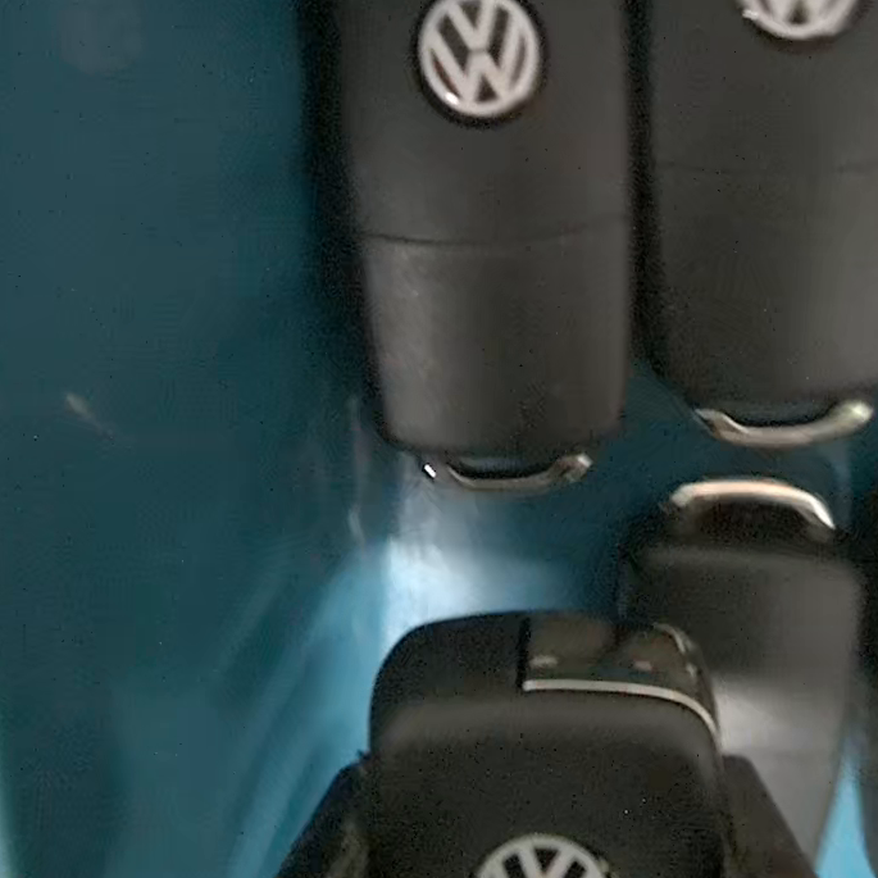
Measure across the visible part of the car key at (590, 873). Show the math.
Actual size: about 3.1 cm
Edge pixels: (373, 873), (718, 873)
Size in pixels = 718 - 373 = 345 px
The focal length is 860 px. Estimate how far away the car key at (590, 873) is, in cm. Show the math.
Depth = focal length * actual size / size in pixels = 860 * 3.1 / 345 = 7.7 cm
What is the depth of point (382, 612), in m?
0.12
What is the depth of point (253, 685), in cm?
9.3
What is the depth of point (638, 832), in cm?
7.5
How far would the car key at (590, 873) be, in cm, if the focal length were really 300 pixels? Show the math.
Depth = focal length * actual size / size in pixels = 300 * 3.1 / 345 = 2.7 cm
